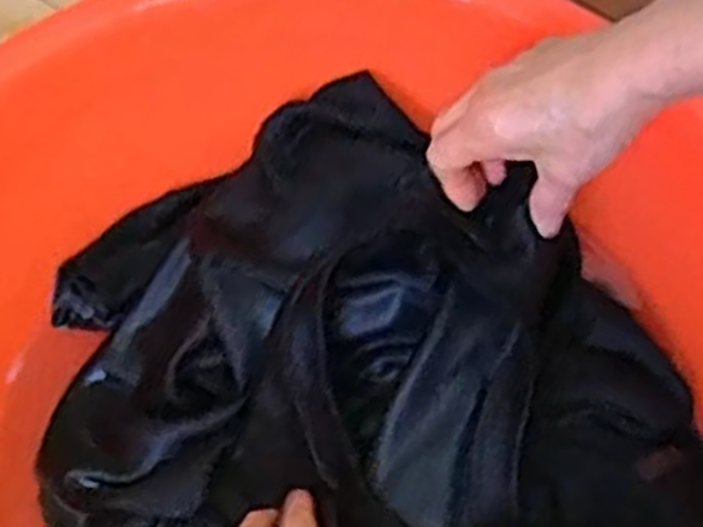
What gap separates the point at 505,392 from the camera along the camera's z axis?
53.4 centimetres

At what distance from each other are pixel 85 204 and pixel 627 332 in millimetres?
330

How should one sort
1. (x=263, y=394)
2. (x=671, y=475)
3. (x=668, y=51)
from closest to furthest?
(x=668, y=51) → (x=671, y=475) → (x=263, y=394)

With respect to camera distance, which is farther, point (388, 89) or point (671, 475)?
point (388, 89)

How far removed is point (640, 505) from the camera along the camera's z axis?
1.712 feet

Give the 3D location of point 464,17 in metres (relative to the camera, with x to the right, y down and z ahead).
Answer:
(0.062, -0.129, 0.557)

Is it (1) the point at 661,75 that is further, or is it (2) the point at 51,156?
(2) the point at 51,156

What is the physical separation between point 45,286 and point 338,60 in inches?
8.72

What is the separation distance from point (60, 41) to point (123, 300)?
0.500 feet

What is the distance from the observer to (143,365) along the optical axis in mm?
639

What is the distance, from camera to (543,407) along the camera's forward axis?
0.585 m

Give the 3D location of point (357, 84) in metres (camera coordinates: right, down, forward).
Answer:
(0.006, -0.101, 0.606)

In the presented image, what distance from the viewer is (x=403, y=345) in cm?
58.1

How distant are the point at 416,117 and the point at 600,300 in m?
0.152

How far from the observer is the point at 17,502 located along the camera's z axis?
620 mm

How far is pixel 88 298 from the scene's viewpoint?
2.153 feet

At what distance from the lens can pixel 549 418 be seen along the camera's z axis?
0.577 meters

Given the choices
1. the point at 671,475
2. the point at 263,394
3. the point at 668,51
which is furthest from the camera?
the point at 263,394

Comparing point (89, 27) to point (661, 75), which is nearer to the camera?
point (661, 75)

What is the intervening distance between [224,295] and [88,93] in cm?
13.5

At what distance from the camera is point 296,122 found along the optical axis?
0.603 metres

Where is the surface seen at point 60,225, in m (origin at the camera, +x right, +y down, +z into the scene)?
(-0.167, -0.019, 0.644)

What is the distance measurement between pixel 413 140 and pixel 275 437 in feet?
0.621
